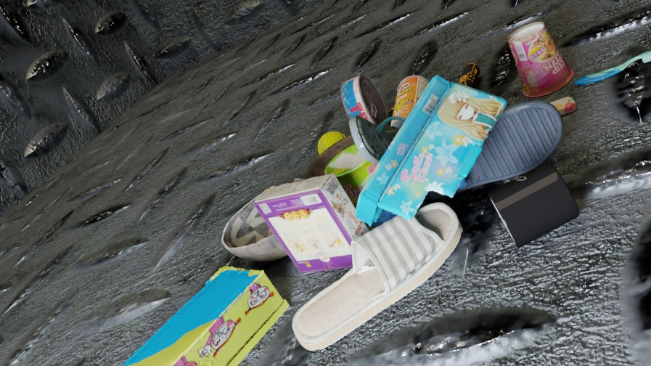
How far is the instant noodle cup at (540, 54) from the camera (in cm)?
119.5
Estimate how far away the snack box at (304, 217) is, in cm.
100.1
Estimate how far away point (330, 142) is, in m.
1.337
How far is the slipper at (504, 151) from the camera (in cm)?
102.5
